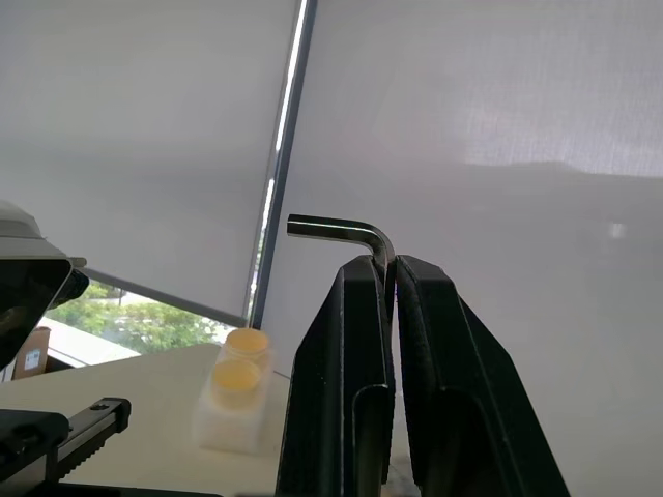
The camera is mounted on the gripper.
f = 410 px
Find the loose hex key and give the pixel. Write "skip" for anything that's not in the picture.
<335, 227>
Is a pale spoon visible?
No.
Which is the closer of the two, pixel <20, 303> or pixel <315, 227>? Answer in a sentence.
It looks like pixel <315, 227> is nearer.
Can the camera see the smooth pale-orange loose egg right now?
No.
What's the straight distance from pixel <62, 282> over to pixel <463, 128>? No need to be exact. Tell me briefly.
0.60 m
